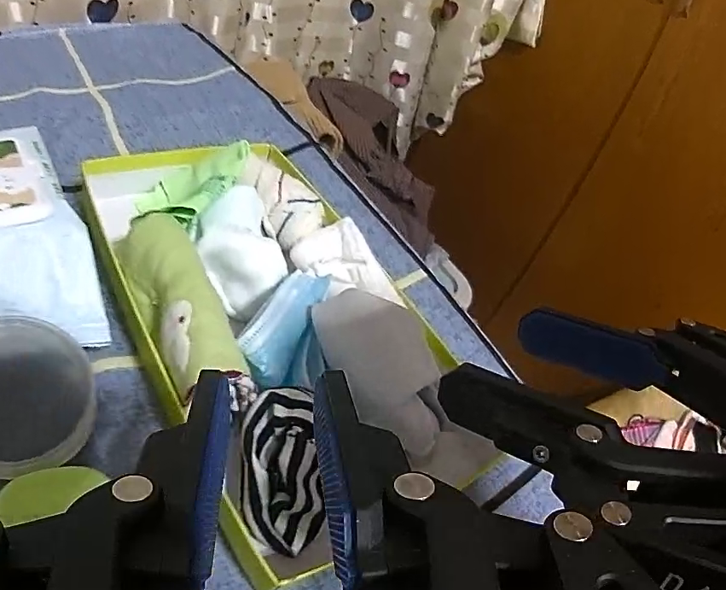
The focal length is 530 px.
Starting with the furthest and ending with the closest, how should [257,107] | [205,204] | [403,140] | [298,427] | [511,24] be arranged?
[403,140], [511,24], [257,107], [205,204], [298,427]

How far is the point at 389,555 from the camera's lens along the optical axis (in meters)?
0.074

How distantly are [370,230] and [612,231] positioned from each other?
0.712m

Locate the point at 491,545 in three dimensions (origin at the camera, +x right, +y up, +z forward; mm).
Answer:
(20, -37, 70)

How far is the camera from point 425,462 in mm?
277

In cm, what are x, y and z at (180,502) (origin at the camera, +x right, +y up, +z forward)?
(-2.8, -3.4, 7.7)

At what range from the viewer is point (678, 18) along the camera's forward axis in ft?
2.275

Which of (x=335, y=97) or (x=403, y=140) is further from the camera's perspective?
(x=403, y=140)

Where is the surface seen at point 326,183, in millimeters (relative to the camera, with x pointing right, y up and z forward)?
(-29, 91, 423)

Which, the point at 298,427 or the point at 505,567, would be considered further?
the point at 298,427

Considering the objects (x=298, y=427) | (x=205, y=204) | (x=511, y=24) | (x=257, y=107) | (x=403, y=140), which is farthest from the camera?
(x=403, y=140)

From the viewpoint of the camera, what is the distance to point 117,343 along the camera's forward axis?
25.7 cm

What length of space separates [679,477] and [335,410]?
0.085 m

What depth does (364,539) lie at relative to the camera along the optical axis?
7.6 centimetres

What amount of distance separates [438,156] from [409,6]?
37.7 centimetres

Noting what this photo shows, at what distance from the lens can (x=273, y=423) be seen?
227mm

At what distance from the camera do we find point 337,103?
3.048 ft

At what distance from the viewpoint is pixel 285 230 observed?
0.334 metres

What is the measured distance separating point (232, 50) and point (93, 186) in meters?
0.533

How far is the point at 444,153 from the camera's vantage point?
3.748 ft

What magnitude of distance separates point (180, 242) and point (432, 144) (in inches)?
38.83

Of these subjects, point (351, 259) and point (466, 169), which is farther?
point (466, 169)

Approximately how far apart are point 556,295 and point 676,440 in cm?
39.9
